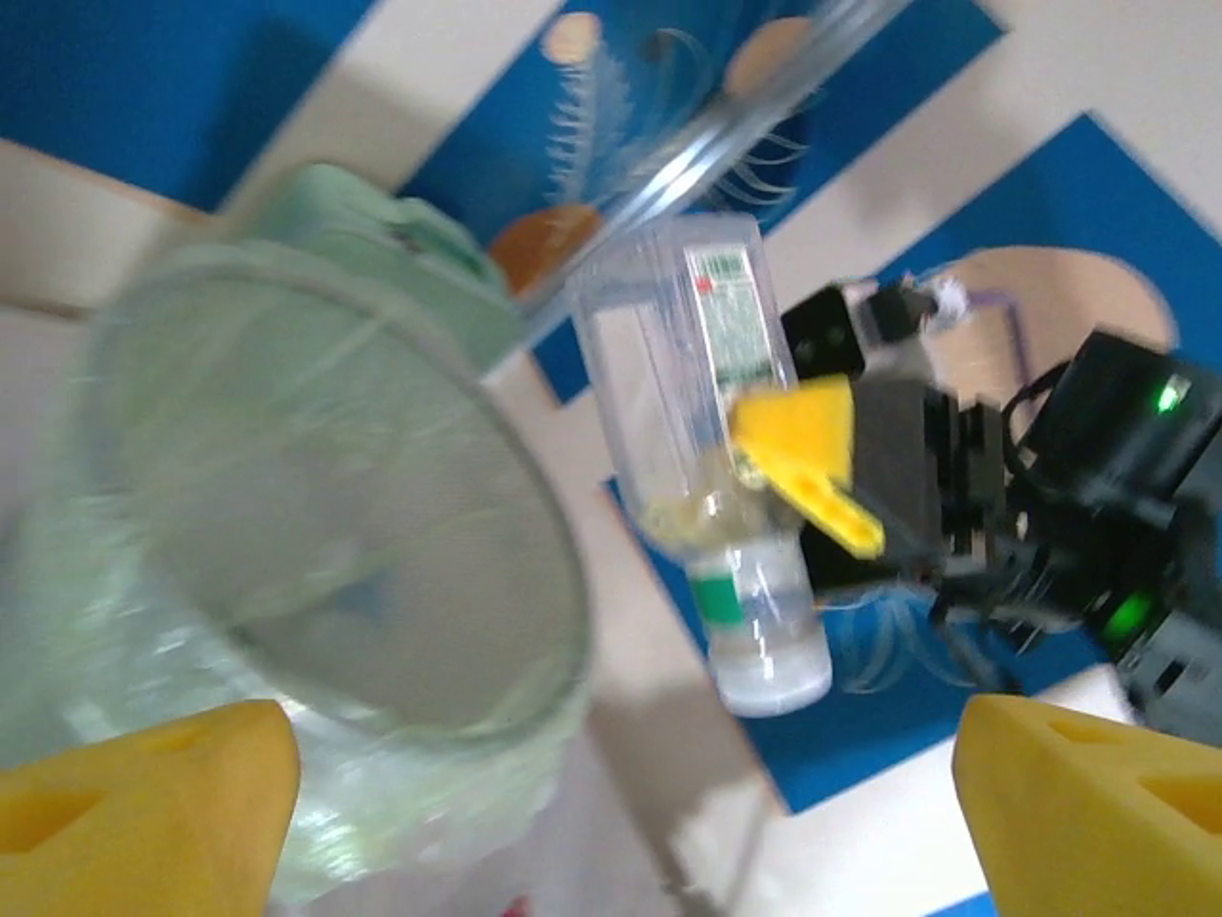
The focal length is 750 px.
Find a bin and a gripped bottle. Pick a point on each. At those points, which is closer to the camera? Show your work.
Bin: at (289, 497), depth ≈ 48.3 cm
Gripped bottle: at (697, 440), depth ≈ 24.4 cm
Comparison: 24.4 < 48.3
Closer: gripped bottle
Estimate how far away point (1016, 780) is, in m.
0.08
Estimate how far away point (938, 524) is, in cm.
24.2
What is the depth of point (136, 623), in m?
0.23
